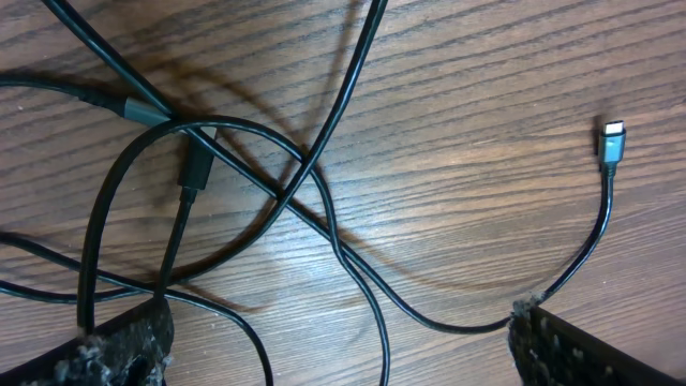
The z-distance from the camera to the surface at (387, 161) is 179 millimeters.
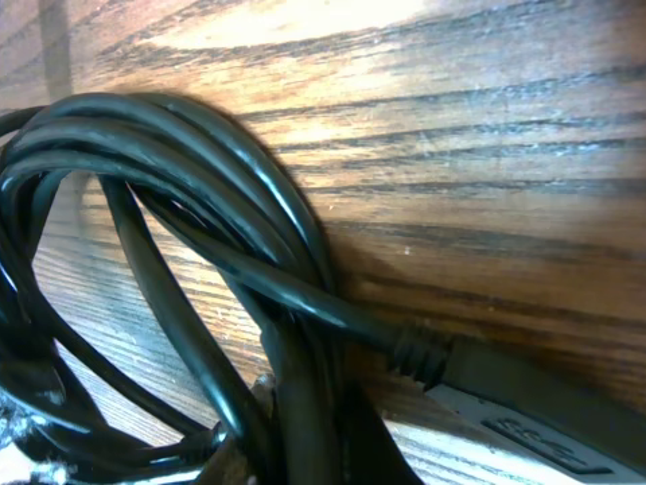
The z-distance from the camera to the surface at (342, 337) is 76 millimeters.
